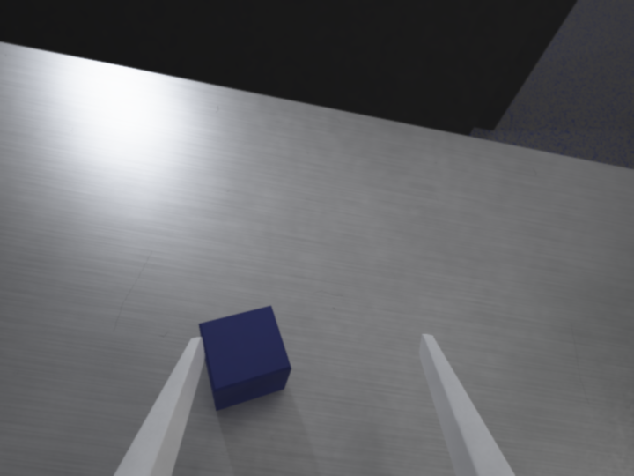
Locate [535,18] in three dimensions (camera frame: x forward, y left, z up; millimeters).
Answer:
(534, -279, 279)

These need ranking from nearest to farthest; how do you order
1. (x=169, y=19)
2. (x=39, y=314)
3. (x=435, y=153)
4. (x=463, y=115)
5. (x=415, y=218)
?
(x=39, y=314) → (x=415, y=218) → (x=435, y=153) → (x=169, y=19) → (x=463, y=115)

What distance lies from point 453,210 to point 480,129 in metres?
1.653

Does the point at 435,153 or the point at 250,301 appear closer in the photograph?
the point at 250,301

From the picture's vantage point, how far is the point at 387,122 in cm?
28.1

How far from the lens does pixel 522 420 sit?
17.9cm

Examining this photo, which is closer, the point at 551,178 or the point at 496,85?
the point at 551,178

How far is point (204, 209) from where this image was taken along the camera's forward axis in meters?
0.215

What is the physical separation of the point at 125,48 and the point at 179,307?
58.4 centimetres

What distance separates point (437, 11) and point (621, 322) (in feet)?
1.520

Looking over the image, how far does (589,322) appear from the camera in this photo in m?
0.214

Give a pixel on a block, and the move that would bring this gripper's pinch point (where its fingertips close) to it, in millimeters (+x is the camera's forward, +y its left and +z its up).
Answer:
(244, 356), offset (2, 24, -5)

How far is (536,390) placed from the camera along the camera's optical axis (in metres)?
0.188

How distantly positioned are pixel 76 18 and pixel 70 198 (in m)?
0.532

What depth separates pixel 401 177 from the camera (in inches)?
9.93

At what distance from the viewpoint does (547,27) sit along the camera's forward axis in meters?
1.380

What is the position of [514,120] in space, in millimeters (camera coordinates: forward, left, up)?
(1802, -851, 506)

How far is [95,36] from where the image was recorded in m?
0.612
